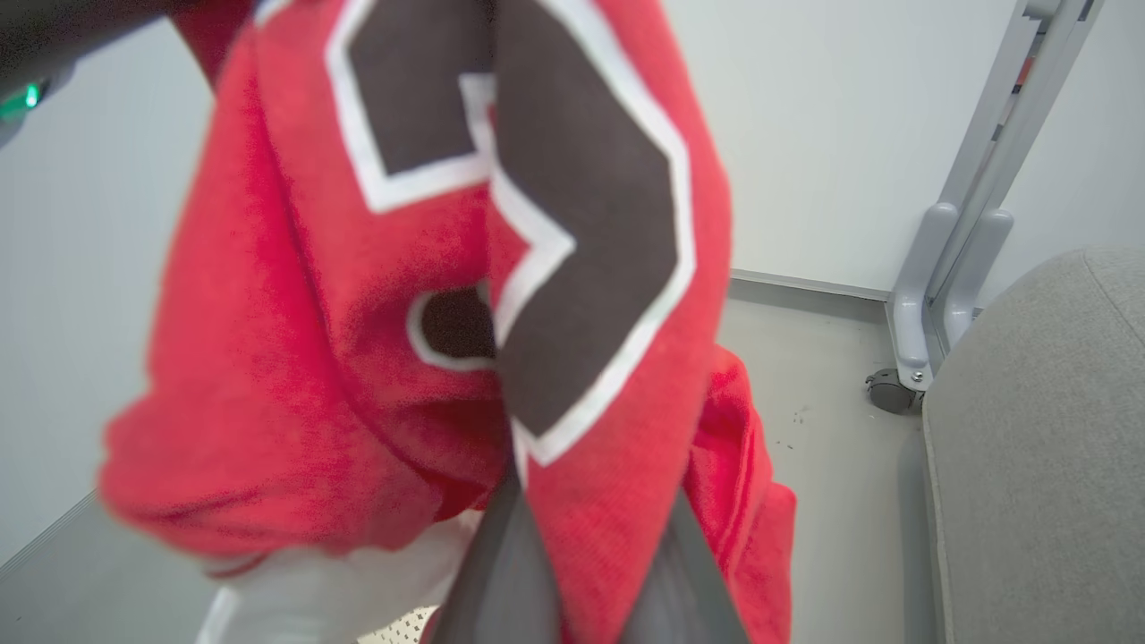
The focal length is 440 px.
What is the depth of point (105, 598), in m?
0.511
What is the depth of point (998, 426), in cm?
33.1
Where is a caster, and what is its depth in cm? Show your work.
Pixel: (892, 396)
Opposite edges: (873, 374), (905, 410)
Span in pixels = √((905 - 873)² + (410 - 374)²) = 48 px
True span ≈ 6.2 cm
Distance = focal length × true span / span in pixels = 440 × 6.2 / 48 = 56.8 cm
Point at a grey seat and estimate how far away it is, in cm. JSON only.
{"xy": [1035, 399], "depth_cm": 30.3}
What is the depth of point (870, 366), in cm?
67.3
